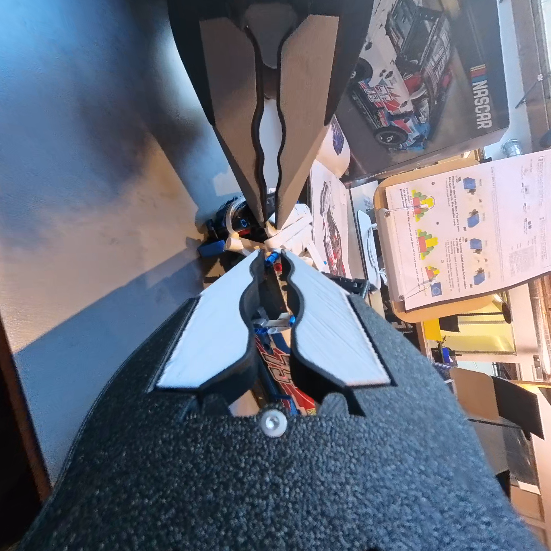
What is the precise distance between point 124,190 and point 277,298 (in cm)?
11.1

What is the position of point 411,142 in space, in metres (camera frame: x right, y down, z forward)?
(0.242, -0.236, 0.409)

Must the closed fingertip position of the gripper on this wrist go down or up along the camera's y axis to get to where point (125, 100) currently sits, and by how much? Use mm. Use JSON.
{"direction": "up", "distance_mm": 88}

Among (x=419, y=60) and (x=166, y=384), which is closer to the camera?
(x=166, y=384)

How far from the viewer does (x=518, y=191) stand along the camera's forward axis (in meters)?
0.52

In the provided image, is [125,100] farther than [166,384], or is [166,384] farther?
[125,100]

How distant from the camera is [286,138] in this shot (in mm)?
124

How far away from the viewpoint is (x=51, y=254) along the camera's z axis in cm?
9.9

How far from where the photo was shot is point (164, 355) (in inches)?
2.80

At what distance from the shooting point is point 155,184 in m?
0.14

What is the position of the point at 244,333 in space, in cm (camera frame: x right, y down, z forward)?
(-1.0, 2.0, 7.9)

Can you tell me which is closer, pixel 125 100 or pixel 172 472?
pixel 172 472

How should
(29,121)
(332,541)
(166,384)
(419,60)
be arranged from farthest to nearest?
(419,60) > (29,121) > (166,384) > (332,541)

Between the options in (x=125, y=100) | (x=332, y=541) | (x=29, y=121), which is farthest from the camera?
(x=125, y=100)

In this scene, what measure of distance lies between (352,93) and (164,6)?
1.303 feet

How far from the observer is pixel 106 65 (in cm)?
12.9

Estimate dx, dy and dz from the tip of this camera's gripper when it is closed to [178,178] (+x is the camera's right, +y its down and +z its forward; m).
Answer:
(-0.066, -0.052, 0.006)

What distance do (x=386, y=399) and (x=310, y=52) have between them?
145mm

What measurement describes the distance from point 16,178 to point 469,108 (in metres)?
0.54

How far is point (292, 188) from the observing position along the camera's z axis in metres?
0.14

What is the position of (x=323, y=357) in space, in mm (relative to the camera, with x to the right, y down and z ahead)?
(15, 25, 71)

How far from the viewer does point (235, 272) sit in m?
0.11

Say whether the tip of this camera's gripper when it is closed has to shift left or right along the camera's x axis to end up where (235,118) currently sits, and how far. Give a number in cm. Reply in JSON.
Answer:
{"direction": "left", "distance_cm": 2.1}

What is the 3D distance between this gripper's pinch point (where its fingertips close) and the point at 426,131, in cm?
42.5

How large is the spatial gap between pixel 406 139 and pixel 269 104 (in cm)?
27.6

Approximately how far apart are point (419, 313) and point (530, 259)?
0.29 metres

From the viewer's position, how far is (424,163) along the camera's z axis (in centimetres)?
44.4
